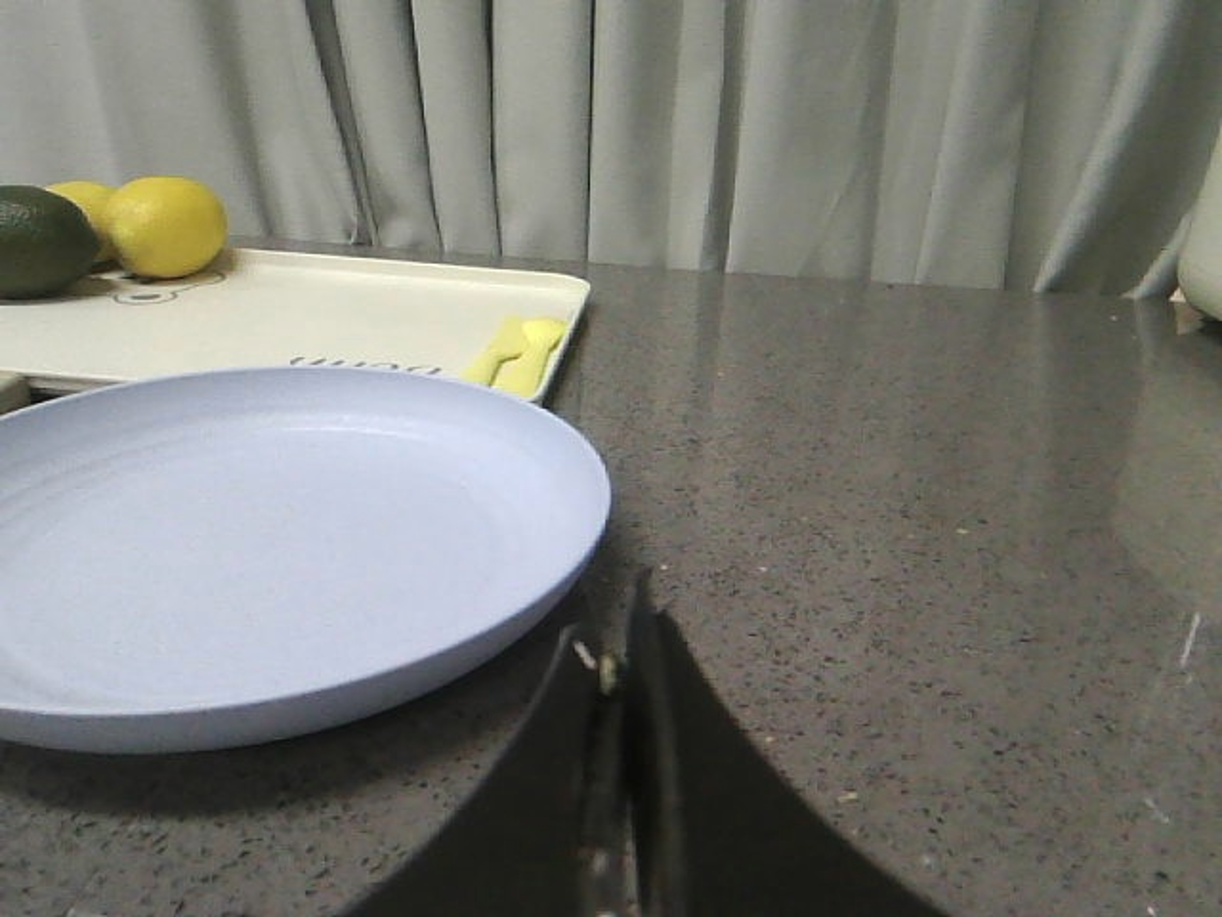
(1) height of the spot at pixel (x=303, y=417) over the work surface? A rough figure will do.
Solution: 16 mm
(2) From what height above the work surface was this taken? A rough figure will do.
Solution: 166 mm
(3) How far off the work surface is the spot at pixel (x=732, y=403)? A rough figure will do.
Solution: 0 mm
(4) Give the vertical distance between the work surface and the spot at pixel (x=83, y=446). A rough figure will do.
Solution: 18 mm
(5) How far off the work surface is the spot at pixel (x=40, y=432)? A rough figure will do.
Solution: 25 mm
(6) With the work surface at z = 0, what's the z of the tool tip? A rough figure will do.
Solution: 92 mm
